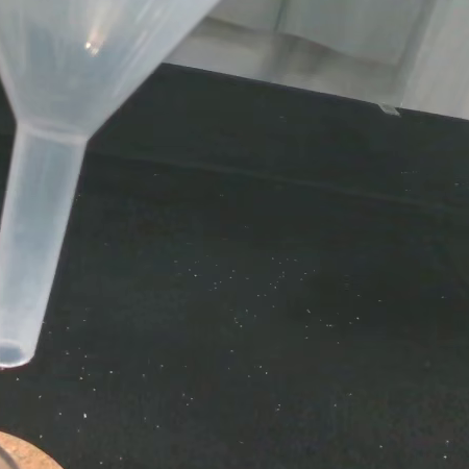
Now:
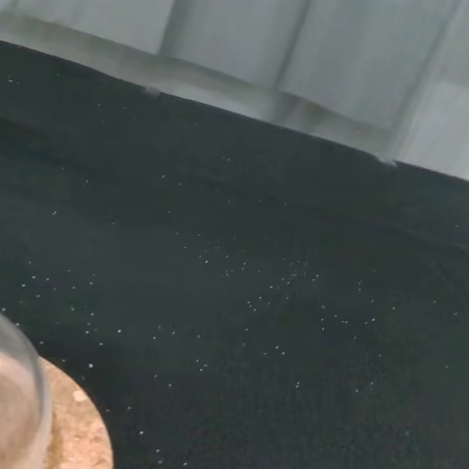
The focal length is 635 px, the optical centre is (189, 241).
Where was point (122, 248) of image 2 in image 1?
[115, 274]
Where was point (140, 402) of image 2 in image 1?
[131, 455]
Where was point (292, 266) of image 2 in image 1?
[283, 267]
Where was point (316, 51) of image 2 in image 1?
out of view
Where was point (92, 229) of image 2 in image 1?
[85, 256]
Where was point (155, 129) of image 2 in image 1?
[149, 113]
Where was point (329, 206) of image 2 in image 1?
[325, 183]
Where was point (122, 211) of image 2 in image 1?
[115, 227]
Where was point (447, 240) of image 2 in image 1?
[445, 205]
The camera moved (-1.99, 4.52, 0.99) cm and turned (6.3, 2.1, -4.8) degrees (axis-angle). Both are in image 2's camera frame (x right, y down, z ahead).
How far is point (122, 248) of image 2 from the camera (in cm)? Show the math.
In image 1: (115, 274)
Lens distortion: small
Without the rotation = (115, 274) rotated by (-6.3, -2.1, 4.8) degrees = (85, 338)
Parallax in y = 338 − 248 = 90 px
Pixels from centre = 338 − 241 = 97 px
Depth = (focal length × move down − pixels from centre × move ahead) ÷ parallax = (635 × 4.52 − 97 × 0.99) ÷ 90 = (2870.2 − 96.03) ÷ 90 = 2774.17 ÷ 90 = 30.8 cm
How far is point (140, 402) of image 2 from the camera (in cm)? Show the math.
In image 1: (131, 455)
Lens distortion: small
Without the rotation = (131, 455) rotated by (-6.3, -2.1, 4.8) degrees = (83, 530)
Parallax in y = 530 − 402 = 128 px
Pixels from centre = 530 − 241 = 289 px
Depth = (focal length × move down − pixels from centre × move ahead) ÷ parallax = (635 × 4.52 − 289 × 0.99) ÷ 128 = (2870.2 − 286.11) ÷ 128 = 2584.09 ÷ 128 = 20.2 cm
